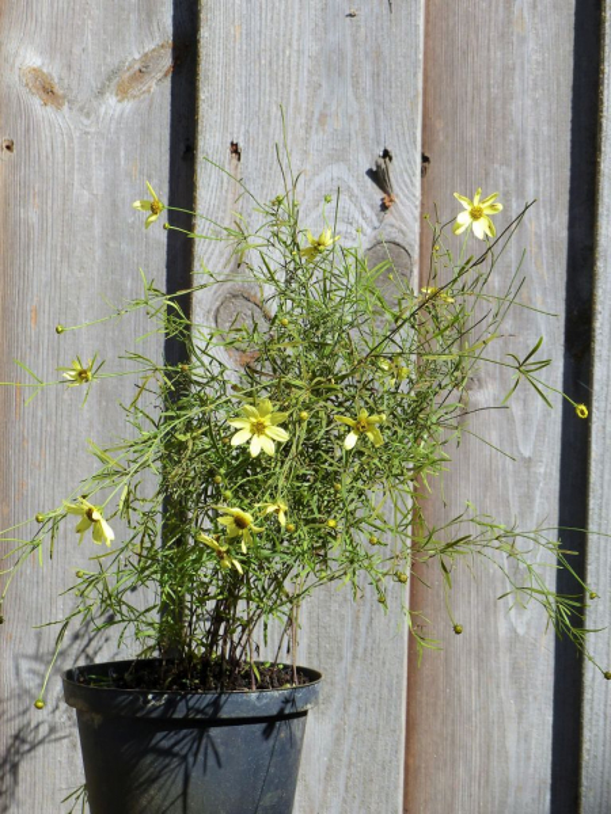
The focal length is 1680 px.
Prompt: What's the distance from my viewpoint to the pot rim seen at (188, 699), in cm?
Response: 112.1cm

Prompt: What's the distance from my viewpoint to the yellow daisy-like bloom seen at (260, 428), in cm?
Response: 107.5cm

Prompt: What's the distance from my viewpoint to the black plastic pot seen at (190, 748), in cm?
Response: 113.0cm

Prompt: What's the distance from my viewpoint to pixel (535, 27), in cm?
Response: 140.5cm

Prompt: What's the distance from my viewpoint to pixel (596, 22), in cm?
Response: 140.5cm

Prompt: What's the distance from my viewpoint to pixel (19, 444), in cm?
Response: 134.8cm

